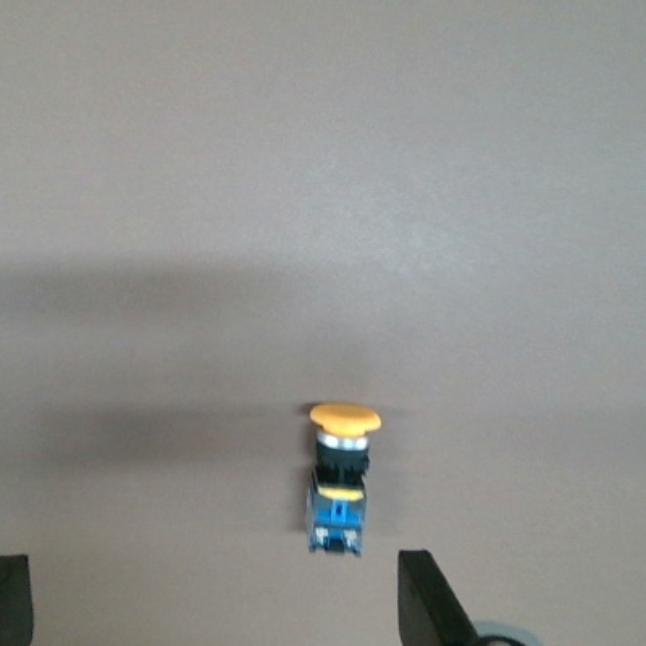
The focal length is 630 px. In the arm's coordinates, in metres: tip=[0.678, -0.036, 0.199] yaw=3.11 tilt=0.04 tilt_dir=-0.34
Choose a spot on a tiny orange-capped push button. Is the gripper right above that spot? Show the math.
Tiny orange-capped push button: pixel (346, 422)
Going straight down, the gripper lands at: (247, 403)
Error right in the picture: about 0.054 m
Error up in the picture: about -0.005 m
Picture right, in the arm's axes = (cos(yaw), sin(yaw)) = (cos(3.11), sin(3.11)) = (-1.000, 0.032)
Picture up, in the arm's axes = (-sin(yaw), cos(yaw)) = (-0.032, -1.000)
Move = error right * picture right + error up * picture up = 0.054 * (-1.000, 0.032) + (-0.005) * (-0.032, -1.000) = (-0.054, 0.007) m
Goal = tip + move = (0.678, -0.036) + (-0.054, 0.007) = (0.624, -0.029) m
Distance to move = sqrt((-0.054)^2 + 0.007^2) = 0.054 m
Lined up (within 0.02 m)? 0.054 >= 0.02, so no
